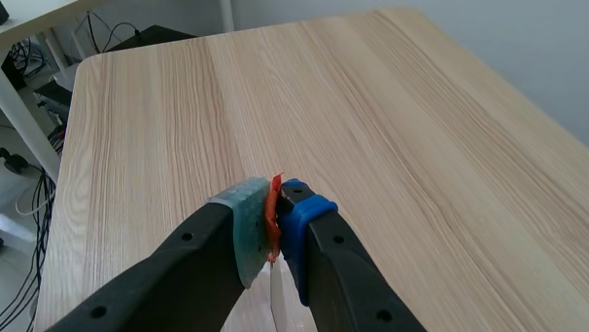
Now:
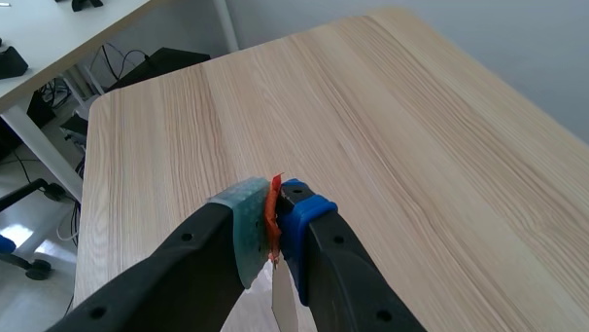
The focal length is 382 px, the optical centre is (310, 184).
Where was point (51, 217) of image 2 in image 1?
[10, 190]
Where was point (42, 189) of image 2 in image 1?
[2, 159]
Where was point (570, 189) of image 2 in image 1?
[587, 200]
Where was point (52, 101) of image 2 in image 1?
[24, 69]
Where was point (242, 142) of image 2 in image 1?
[246, 119]
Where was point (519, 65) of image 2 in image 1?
[518, 84]
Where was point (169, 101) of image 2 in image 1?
[167, 70]
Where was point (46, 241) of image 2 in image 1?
[0, 216]
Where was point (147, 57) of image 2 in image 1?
[137, 32]
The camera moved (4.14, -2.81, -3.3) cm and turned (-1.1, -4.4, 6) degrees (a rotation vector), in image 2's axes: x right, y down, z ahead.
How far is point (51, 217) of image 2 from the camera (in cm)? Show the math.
Same point in image 1: (10, 190)
Lens distortion: small
With the camera's turn undone = (10, 190) rotated by (1.1, 4.4, -6) degrees = (57, 211)
Parallax in x = 57 - 51 = 6 px, too small to triangulate
Depth by eye ≈ 157.4 cm
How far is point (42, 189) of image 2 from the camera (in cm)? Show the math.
Same point in image 1: (2, 159)
Lens distortion: small
With the camera's turn undone = (2, 159) rotated by (1.1, 4.4, -6) degrees = (46, 182)
Parallax in y = 182 - 189 = -7 px, too small to triangulate
Depth by eye ≈ 162.7 cm
